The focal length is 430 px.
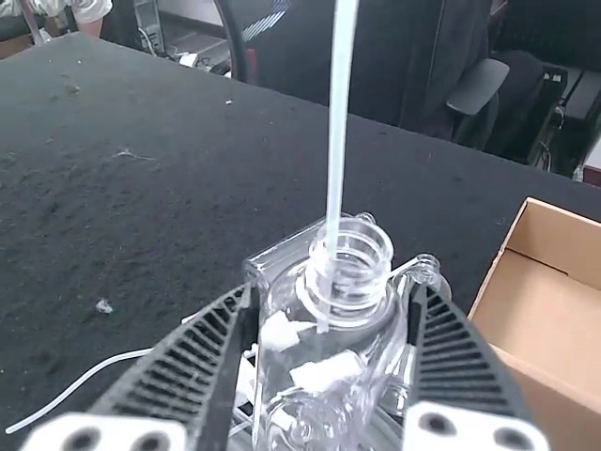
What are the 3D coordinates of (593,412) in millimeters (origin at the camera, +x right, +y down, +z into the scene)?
(133, 86, 189)

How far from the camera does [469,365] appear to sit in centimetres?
9.3

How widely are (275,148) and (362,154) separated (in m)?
0.090

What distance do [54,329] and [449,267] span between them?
0.285 metres

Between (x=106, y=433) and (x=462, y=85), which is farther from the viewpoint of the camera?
(x=462, y=85)

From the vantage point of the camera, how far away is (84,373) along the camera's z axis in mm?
265

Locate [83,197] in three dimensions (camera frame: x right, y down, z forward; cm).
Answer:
(-19.0, -2.1, 38.3)

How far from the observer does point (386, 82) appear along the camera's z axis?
30.20 inches

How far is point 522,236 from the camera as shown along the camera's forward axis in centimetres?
32.7

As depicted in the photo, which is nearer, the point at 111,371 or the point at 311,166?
the point at 111,371

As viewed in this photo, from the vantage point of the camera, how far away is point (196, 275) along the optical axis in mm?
319

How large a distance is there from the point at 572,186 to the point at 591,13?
1111 millimetres

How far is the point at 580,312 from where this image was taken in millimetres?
301

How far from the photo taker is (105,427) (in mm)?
76

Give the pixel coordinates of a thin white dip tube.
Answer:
[339,113]

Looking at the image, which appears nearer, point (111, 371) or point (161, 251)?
point (111, 371)

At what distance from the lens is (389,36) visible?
0.708m

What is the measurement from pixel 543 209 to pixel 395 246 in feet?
0.351

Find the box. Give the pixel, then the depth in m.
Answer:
[527, 272], 0.325 m
